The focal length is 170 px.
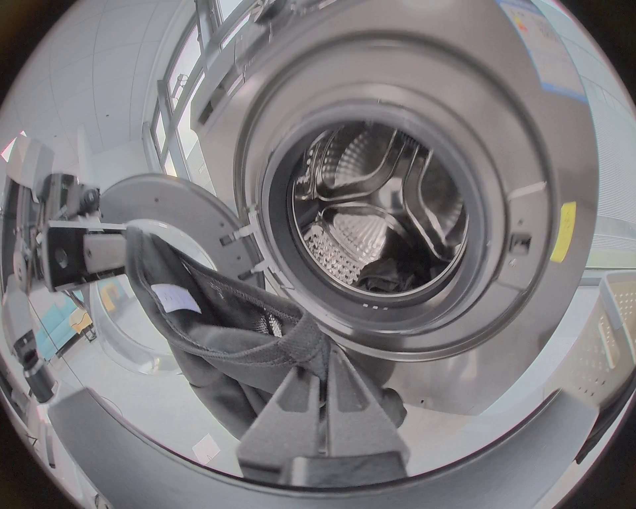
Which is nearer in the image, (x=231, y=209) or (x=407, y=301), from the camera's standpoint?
(x=407, y=301)

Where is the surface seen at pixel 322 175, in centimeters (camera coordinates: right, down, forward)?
(1.2, -25.2, 52.3)

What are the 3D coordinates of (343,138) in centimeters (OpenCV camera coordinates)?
(7.0, -32.9, 43.5)

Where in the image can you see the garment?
(219,332)

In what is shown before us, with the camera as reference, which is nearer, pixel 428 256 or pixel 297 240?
pixel 297 240

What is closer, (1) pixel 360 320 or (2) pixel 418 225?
(1) pixel 360 320

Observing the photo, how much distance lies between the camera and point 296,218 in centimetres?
36.1

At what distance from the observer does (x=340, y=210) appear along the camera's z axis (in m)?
0.54

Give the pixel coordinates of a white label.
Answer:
(173, 300)

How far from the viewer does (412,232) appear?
1.425 feet

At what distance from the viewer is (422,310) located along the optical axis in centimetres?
22.1

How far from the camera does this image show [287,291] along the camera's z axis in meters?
0.38

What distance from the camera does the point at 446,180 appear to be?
0.33 m

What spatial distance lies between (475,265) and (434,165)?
1.019 ft

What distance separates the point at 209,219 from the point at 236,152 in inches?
4.87

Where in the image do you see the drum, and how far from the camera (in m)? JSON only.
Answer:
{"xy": [391, 271], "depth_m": 0.389}

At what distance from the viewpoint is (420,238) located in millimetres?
429

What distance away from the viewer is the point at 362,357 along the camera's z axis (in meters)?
0.33

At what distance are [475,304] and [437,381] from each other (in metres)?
0.20

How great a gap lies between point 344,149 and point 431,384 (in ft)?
2.00
